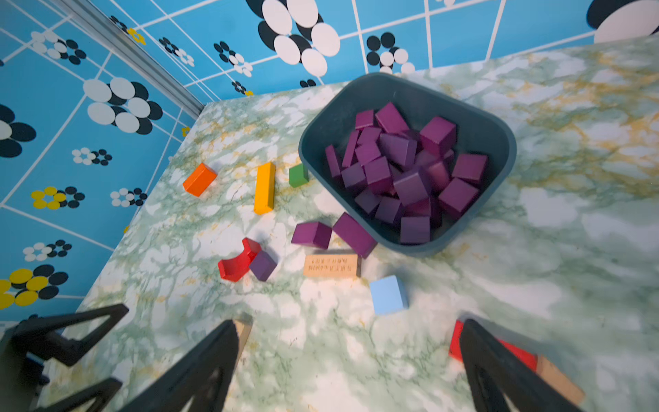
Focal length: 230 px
If this photo were mirrored by mistake, on which side of the purple bar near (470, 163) would the purple cube near (351, 232) appear, right or left?
=> right
If a perception system reported the purple bar's side relative to the gripper in the camera view without error, which side would it report, left or right?
=> right
